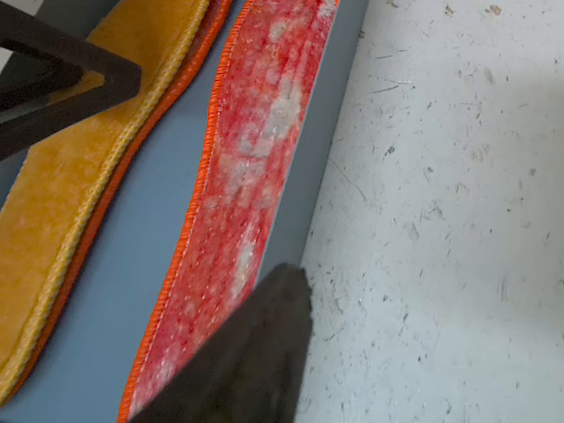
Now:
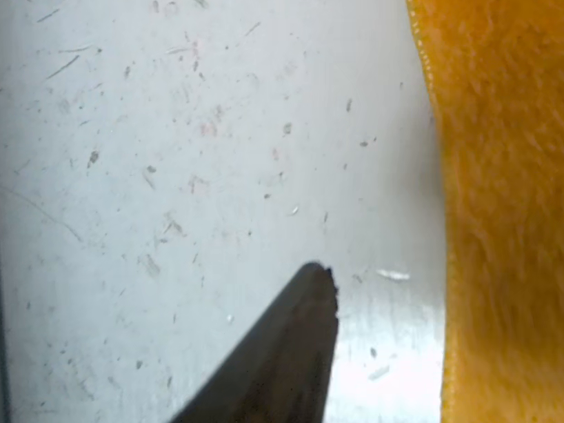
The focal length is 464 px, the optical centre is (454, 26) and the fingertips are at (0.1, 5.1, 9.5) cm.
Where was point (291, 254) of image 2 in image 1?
[516, 253]
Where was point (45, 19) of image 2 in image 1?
[381, 58]
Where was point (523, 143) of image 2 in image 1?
out of view
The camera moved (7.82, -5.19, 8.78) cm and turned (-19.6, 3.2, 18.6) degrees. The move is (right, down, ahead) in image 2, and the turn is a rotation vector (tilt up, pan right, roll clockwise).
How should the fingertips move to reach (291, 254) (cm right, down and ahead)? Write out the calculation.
In image 1: (516, 253)
Lens distortion: small
Corrected for the turn = (516, 253) rotated by (19.6, -3.2, -18.6) degrees = (524, 56)
Shift in x = 524 - 291 = 233 px
Pixels from centre = 524 - 454 = 70 px
Depth = (focal length * move right - pixels from centre * move ahead) / shift = (464 * 7.82 - 70 * 8.78) / 233 = (3628.48 - 614.6) / 233 = 3013.88 / 233 = 12.9 cm
Right of the camera: about -4.6 cm
Down from the camera: about 6.0 cm
Offset = (right, down, depth) - fingertips = (-4.6, 6.0, 12.9) - (0.1, 5.1, 9.5) = (-4.7, 0.9, 3.4) cm
If I closed now, would that point be between the fingertips? no
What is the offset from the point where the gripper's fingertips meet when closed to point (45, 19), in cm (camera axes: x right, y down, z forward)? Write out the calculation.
In image 1: (381, 58)
Lens distortion: small
Corrected for the turn = (381, 58) rotated by (19.6, -3.2, -18.6) degrees = (340, -74)
Shift in x = 340 - 45 = 295 px
Pixels from centre = 340 - 454 = -114 px
Depth = (focal length * move right - pixels from centre * move ahead) / shift = (464 * 7.82 - (-114) * 8.78) / 295 = (3628.48 - (-1000.92)) / 295 = 4629.4 / 295 = 15.7 cm
Right of the camera = (x - centre x) * depth / focal length = (45 - 454) * 15.7 / 464 = -13.8 cm
Down from the camera = (y - centre y) * depth / focal length = (19 - 26) * 15.7 / 464 = -0.2 cm
Offset = (right, down, depth) - fingertips = (-13.8, -0.2, 15.7) - (0.1, 5.1, 9.5) = (-13.9, -5.3, 6.2) cm
If I closed now, would that point be between the fingertips? no
